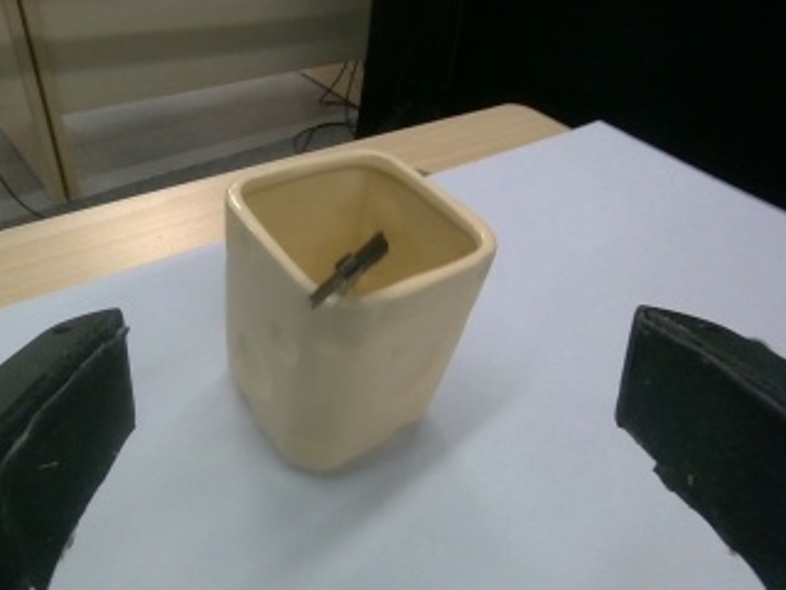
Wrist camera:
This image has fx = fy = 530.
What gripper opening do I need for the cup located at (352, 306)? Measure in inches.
3.8 in
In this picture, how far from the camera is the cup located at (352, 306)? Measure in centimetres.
15.9 cm
